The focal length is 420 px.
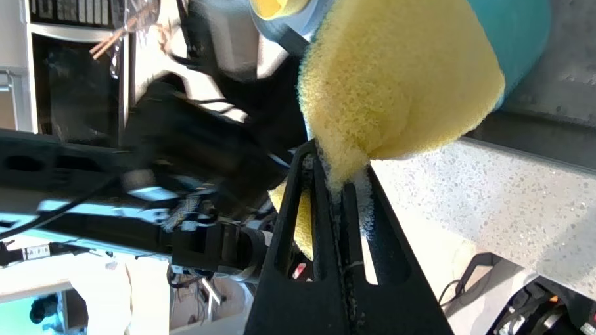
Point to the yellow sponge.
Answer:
(407, 66)

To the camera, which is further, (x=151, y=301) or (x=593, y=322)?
(x=151, y=301)

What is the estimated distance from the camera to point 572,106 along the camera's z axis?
1.778 feet

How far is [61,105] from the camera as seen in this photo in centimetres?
119.4

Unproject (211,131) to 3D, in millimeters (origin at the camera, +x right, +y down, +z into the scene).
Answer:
(-57, -24, 278)

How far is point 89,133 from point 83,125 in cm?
2.8

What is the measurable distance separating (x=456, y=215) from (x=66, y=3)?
1.127m

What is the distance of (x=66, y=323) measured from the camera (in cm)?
445.7

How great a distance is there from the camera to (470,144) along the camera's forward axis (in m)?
0.423

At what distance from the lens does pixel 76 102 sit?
3.986 ft

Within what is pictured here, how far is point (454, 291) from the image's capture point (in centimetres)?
118.5

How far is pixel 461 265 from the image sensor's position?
1259 mm

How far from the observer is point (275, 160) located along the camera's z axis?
11.98 inches

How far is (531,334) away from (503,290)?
0.116 meters

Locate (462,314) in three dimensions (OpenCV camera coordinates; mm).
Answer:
(437, 391, 1124)

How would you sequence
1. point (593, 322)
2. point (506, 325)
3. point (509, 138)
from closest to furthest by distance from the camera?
1. point (509, 138)
2. point (593, 322)
3. point (506, 325)

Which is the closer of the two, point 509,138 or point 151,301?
point 509,138

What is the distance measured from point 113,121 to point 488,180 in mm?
1177
